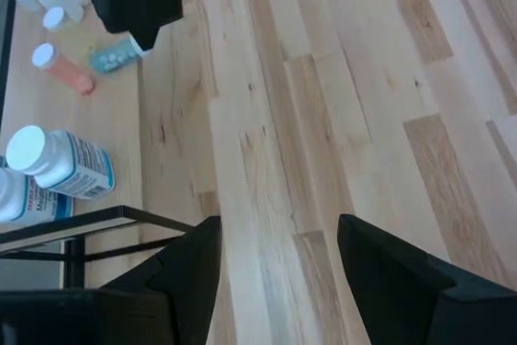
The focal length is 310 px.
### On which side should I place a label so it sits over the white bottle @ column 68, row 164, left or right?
left

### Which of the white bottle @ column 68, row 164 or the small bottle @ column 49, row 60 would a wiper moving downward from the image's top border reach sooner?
the small bottle

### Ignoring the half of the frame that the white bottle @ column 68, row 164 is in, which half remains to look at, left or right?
right

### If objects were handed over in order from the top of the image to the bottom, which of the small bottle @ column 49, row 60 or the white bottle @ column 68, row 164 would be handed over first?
the small bottle

